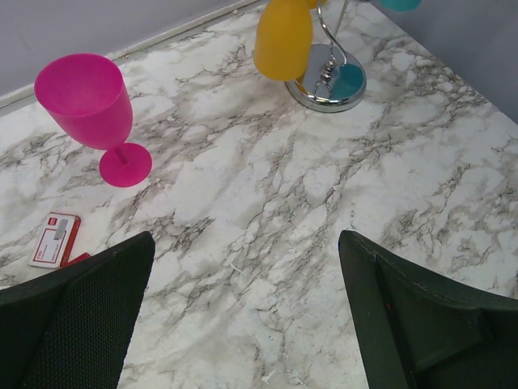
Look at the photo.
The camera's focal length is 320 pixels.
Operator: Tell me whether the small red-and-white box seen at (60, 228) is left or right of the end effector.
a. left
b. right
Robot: a.
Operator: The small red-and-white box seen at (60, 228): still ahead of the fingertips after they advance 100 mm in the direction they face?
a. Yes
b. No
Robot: a.
